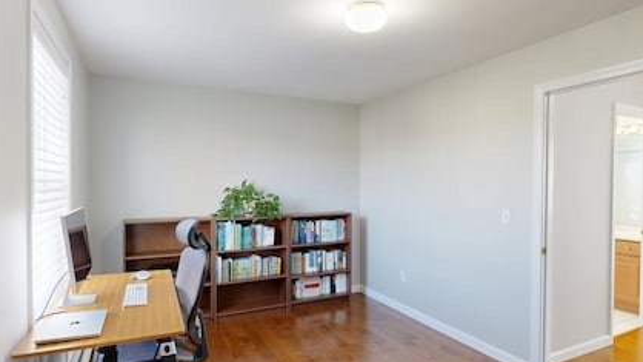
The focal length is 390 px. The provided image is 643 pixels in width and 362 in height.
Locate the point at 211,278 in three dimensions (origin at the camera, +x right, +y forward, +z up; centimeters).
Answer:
(-110, 384, -97)

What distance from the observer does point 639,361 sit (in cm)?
311

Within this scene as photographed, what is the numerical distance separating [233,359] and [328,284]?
1.73 m

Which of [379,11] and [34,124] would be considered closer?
[34,124]

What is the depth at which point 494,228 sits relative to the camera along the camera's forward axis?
10.4ft

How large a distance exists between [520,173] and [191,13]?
254 cm

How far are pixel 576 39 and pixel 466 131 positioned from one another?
1049mm

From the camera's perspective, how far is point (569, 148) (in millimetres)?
3189

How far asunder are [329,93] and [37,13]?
2.94 metres

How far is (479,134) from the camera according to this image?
3319 millimetres

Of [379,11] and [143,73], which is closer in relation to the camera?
[379,11]

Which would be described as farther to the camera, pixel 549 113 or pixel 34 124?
pixel 549 113

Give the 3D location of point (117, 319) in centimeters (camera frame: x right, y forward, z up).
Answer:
(-94, 177, -64)

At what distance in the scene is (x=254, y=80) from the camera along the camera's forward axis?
12.5 feet

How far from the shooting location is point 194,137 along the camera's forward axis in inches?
161

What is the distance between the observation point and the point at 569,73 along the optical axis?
104 inches

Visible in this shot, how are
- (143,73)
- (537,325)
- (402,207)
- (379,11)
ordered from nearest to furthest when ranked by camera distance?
(379,11) < (537,325) < (143,73) < (402,207)

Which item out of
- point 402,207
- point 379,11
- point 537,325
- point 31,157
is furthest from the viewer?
point 402,207

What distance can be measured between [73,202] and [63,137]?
50 centimetres

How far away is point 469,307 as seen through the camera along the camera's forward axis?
336 centimetres

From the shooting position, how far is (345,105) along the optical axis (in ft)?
16.2

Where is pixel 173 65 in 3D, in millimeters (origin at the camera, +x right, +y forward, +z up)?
(-1273, 3336, 984)

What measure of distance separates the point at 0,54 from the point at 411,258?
3.63m
